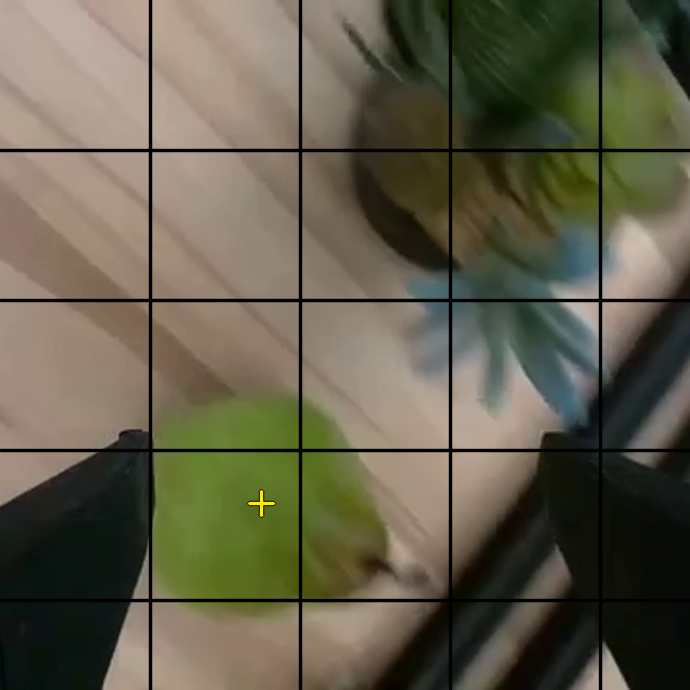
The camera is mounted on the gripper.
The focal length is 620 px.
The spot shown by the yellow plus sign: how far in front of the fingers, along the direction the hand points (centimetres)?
approx. 6.7 centimeters
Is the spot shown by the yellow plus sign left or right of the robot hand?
left
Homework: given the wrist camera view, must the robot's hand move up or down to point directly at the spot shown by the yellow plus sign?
down
